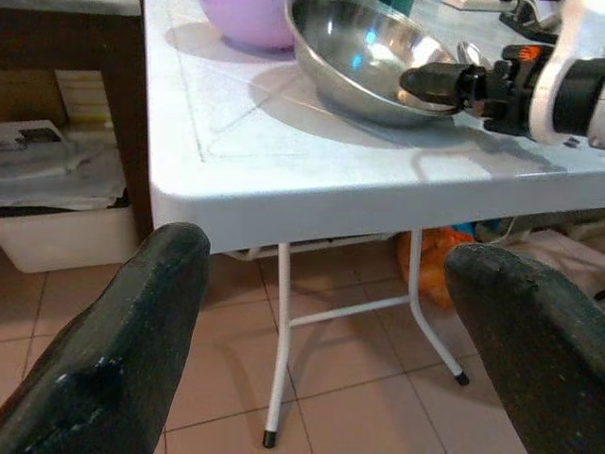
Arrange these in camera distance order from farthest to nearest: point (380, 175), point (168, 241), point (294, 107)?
point (294, 107), point (380, 175), point (168, 241)

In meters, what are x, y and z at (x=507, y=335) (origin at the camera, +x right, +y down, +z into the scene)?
(0.041, 0.022, 0.077)

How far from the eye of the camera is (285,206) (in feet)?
0.732

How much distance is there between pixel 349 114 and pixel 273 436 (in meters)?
0.690

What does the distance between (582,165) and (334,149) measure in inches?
7.91

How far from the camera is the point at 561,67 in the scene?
0.788ft

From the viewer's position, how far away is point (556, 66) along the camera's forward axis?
0.792 ft

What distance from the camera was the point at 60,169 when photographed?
2.836 ft

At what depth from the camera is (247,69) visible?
0.336 meters

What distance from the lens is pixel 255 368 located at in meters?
0.854

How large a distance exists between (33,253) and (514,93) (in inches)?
40.25

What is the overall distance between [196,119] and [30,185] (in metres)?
0.779

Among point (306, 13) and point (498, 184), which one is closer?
point (498, 184)

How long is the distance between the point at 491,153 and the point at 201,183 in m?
0.212

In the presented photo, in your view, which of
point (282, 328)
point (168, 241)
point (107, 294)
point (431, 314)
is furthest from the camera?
point (431, 314)

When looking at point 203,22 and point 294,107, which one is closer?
point 294,107

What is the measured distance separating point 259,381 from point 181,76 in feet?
2.305

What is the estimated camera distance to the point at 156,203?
0.730ft

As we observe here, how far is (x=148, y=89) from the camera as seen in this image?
289mm

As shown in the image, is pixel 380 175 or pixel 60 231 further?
pixel 60 231

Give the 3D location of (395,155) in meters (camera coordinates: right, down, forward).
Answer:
(0.060, -0.047, 0.258)

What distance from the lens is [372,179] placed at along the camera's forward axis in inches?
9.27

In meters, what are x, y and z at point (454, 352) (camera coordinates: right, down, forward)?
(0.365, 0.315, 0.945)
